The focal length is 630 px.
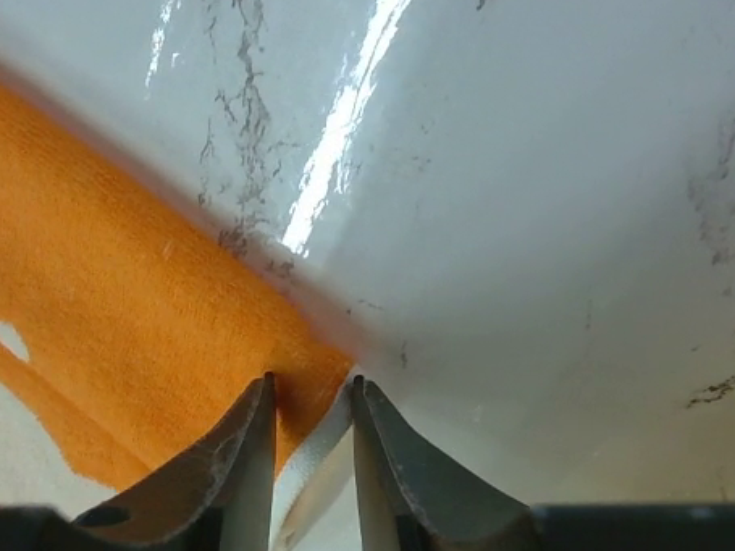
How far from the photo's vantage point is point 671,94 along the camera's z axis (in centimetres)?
11.1

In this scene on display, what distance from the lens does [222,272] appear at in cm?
15.8

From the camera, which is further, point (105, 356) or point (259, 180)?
point (105, 356)

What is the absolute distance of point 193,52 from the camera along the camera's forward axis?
0.145 meters

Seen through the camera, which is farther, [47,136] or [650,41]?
[47,136]

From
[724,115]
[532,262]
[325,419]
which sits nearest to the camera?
[724,115]

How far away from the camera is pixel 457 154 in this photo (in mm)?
128

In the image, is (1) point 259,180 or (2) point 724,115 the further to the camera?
(1) point 259,180

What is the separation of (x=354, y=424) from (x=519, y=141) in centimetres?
7.2

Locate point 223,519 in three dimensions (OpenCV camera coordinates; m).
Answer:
(-0.017, 0.030, 0.074)

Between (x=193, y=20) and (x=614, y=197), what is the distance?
97 mm

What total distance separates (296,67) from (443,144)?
0.036m

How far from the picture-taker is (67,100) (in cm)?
16.5

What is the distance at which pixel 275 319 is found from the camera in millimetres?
154

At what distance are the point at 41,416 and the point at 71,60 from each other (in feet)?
0.404

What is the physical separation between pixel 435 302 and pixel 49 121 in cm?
11.6

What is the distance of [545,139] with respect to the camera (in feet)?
0.397

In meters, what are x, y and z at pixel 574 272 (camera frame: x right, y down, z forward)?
(0.040, -0.001, 0.127)

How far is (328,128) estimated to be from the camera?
13.8cm

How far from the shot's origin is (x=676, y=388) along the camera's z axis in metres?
0.127

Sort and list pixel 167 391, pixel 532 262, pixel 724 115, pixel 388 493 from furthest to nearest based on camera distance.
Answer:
pixel 167 391 → pixel 532 262 → pixel 724 115 → pixel 388 493

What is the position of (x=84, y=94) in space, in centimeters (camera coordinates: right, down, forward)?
(-7.4, -4.7, 16.2)

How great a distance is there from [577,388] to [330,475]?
2.90 inches
